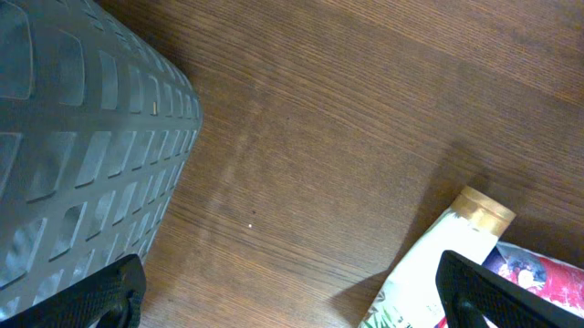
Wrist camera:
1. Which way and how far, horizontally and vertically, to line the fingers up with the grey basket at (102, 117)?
8.0 cm to the left and 3.5 cm up
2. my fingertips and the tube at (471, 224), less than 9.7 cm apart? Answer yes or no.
No
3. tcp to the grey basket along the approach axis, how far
5.0 cm
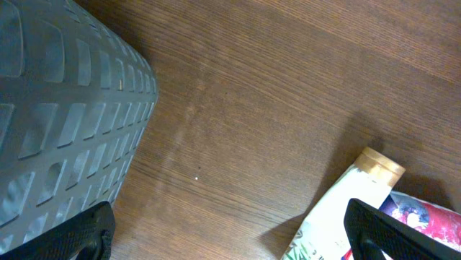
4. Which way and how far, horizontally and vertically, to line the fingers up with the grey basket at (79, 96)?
8.1 cm to the left and 3.3 cm up
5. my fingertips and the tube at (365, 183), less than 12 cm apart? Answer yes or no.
No
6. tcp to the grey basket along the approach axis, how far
5.0 cm
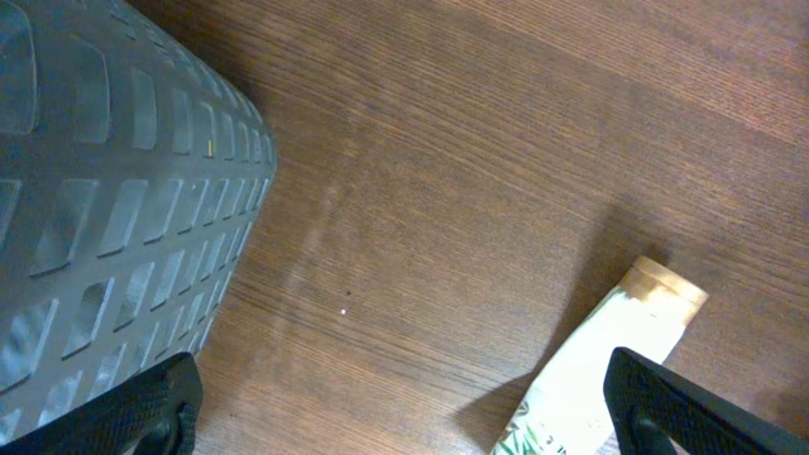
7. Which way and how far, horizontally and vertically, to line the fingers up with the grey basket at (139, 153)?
8.1 cm to the left and 3.8 cm up
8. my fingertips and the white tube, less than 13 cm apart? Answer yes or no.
No
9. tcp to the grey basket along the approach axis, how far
5.2 cm
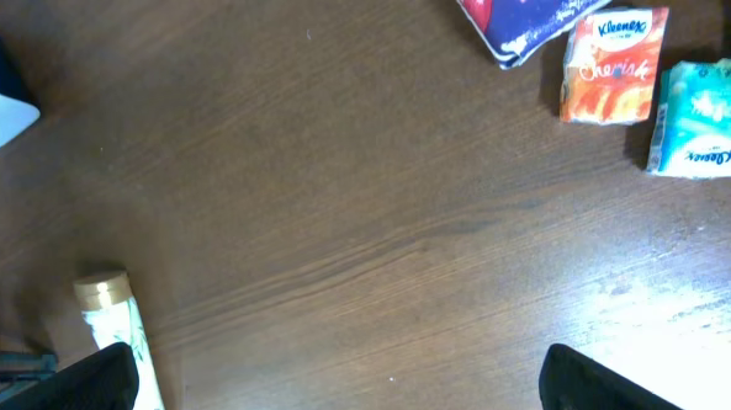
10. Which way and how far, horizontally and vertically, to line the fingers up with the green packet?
25.0 cm to the right and 0.7 cm up
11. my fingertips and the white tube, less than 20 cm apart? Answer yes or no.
No
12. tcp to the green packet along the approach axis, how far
20.7 cm
